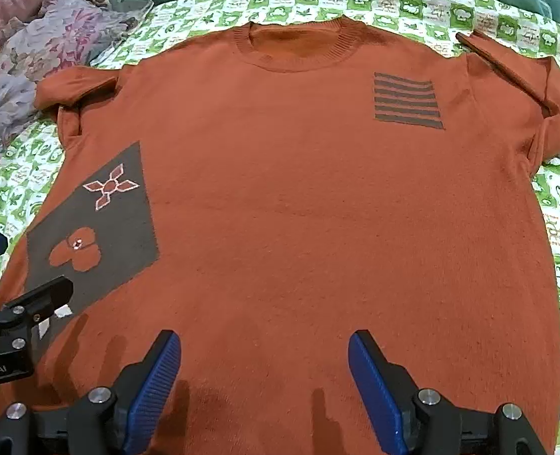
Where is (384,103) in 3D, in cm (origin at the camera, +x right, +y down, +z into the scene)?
(10.7, -12.7, 28.3)

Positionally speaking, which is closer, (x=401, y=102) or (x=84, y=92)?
(x=401, y=102)

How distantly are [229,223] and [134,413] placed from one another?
0.551ft

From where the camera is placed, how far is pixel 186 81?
0.350 m

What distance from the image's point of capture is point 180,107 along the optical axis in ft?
1.049

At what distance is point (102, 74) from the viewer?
383mm

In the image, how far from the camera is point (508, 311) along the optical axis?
0.500 feet

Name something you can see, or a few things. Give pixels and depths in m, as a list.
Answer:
- rust sweater (316, 236): 0.209 m

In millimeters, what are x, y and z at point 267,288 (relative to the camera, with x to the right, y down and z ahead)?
(-8, 39, 192)

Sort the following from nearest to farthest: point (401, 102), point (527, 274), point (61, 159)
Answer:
1. point (527, 274)
2. point (401, 102)
3. point (61, 159)

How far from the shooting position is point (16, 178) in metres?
0.318

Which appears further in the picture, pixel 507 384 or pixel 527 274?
pixel 527 274

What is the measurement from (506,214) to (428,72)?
0.657ft

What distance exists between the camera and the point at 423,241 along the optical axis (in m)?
0.195

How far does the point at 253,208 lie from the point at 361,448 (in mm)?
176

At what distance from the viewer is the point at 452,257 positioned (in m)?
0.183

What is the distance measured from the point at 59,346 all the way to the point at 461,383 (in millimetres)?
271

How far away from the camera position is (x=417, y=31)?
0.350 meters
